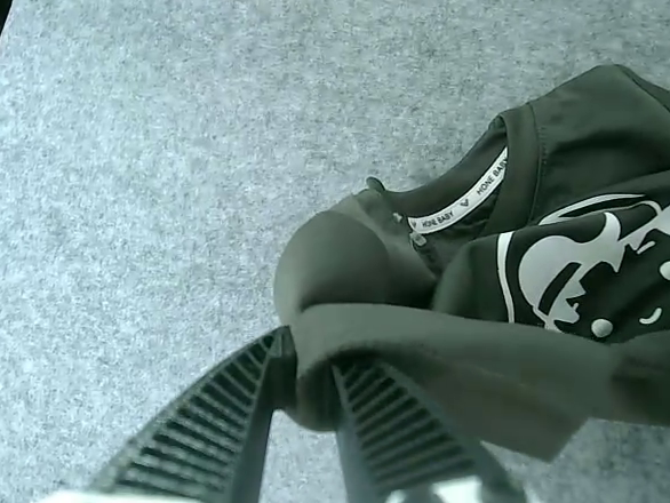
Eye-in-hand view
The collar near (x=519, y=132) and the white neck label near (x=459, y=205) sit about 2 inches from each other.
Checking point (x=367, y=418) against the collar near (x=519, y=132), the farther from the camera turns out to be the collar near (x=519, y=132).
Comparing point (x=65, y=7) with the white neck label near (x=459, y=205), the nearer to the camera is the white neck label near (x=459, y=205).
